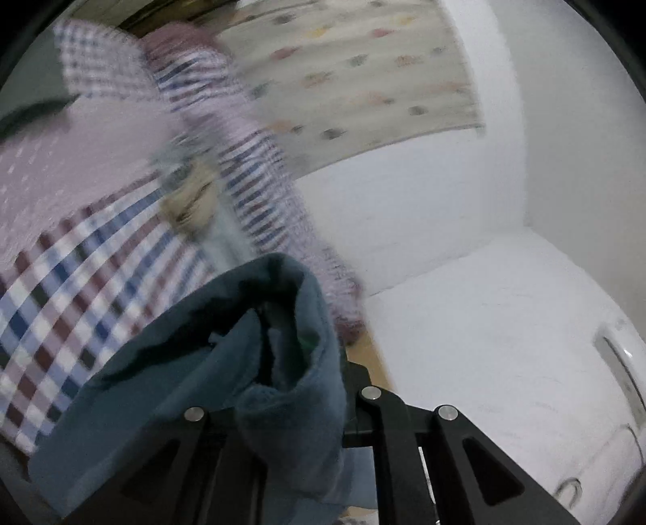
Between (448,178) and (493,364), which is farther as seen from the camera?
(448,178)

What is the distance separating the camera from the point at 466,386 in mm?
1129

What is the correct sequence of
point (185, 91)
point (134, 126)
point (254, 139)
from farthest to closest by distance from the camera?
1. point (254, 139)
2. point (185, 91)
3. point (134, 126)

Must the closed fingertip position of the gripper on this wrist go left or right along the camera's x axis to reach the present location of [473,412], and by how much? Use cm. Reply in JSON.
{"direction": "right", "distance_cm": 83.7}

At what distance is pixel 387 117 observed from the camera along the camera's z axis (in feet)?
4.011

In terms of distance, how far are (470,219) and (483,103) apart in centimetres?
98.1

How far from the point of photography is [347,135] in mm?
1265

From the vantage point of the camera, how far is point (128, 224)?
13.90 inches

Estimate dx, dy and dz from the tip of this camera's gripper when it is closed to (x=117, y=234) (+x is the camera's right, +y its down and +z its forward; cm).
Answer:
(-34.0, -11.2, 18.3)

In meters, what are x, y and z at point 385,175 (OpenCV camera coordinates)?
(0.431, -0.661, 1.442)

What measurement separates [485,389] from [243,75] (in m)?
2.189

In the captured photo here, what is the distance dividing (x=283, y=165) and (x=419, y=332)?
1326 millimetres

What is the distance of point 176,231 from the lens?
521 mm

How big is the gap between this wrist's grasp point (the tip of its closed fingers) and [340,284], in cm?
127.3

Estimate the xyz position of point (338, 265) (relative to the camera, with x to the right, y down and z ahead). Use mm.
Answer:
(121, -82, 1501)

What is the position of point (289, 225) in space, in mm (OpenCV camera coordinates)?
(-123, -236, 1059)

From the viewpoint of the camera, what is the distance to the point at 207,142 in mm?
716

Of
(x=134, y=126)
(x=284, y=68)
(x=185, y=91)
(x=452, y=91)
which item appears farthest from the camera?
(x=452, y=91)

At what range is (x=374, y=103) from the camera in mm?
1162

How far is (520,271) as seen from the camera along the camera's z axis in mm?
1514

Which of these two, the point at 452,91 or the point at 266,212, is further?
the point at 452,91

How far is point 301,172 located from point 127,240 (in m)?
1.186

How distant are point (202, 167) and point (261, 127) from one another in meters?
0.462

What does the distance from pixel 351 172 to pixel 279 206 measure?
2.089ft

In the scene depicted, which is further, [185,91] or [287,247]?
[287,247]

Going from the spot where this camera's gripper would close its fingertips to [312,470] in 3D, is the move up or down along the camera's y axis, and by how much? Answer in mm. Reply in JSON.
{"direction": "down", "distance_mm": 22}

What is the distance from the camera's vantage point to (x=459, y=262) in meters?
1.877
